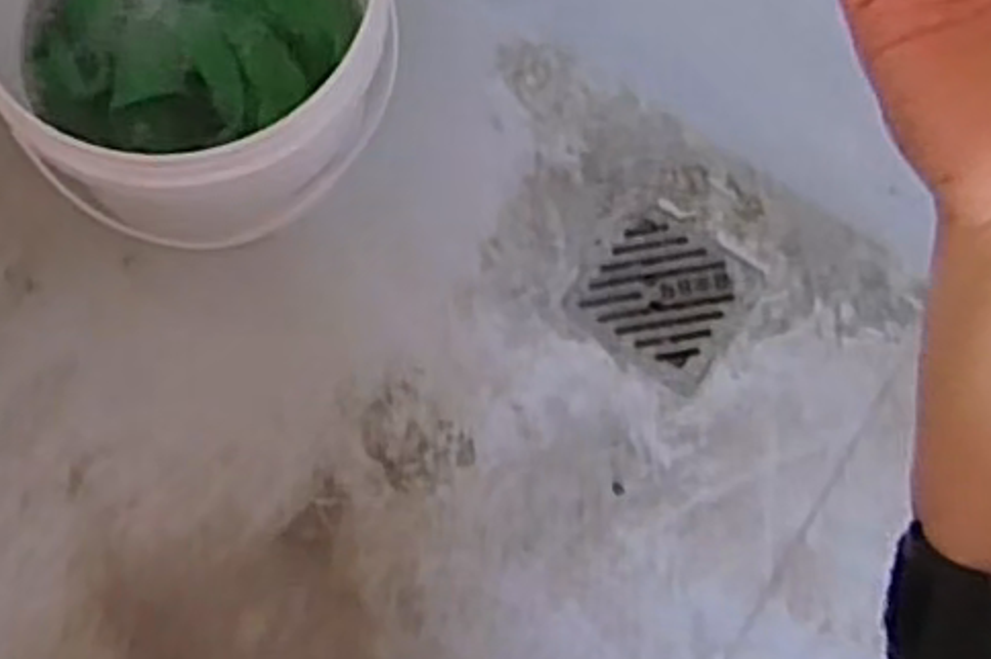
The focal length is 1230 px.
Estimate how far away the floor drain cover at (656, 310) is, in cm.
75.9
